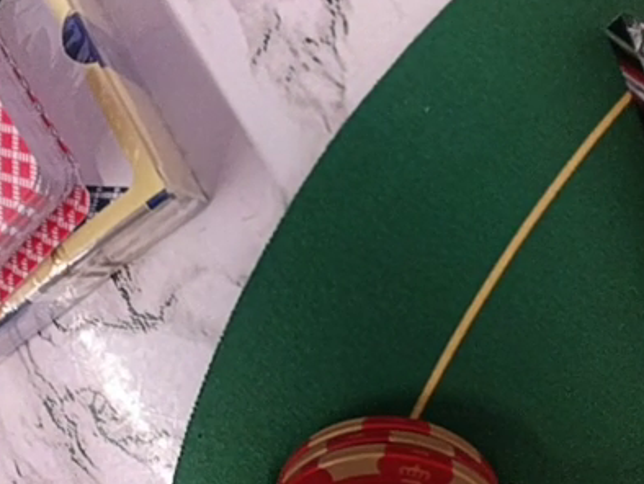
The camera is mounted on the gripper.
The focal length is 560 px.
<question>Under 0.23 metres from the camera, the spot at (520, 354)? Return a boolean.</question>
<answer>true</answer>
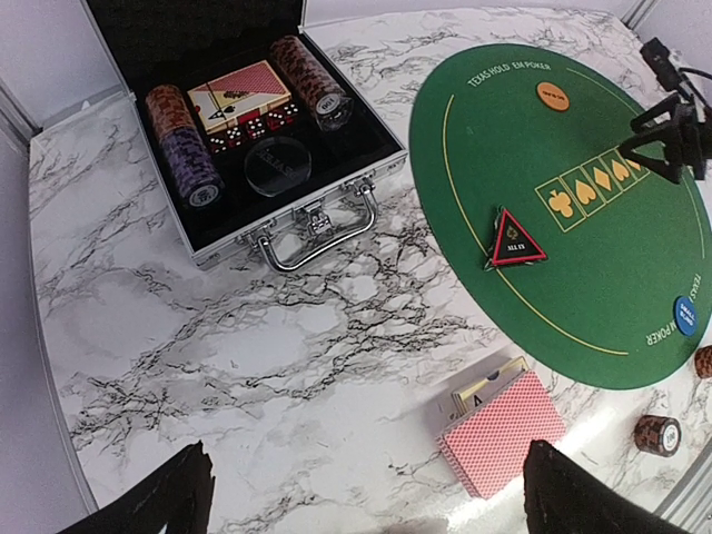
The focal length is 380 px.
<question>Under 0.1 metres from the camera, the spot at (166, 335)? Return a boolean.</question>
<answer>false</answer>
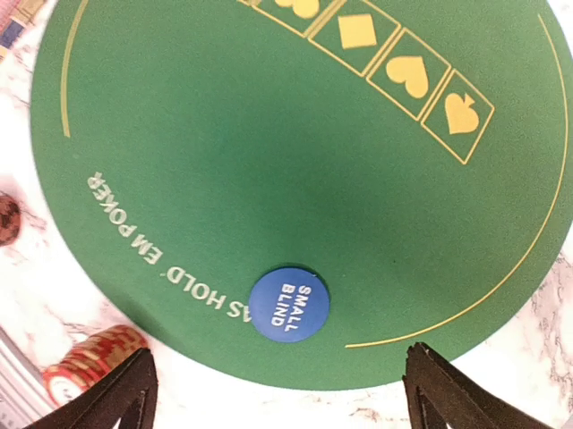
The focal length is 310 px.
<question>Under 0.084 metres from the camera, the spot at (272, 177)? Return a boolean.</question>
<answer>false</answer>
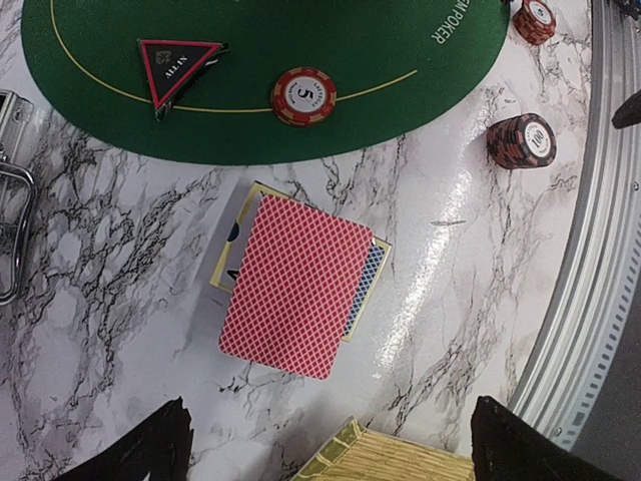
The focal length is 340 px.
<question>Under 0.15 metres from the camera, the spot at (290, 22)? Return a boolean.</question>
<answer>false</answer>
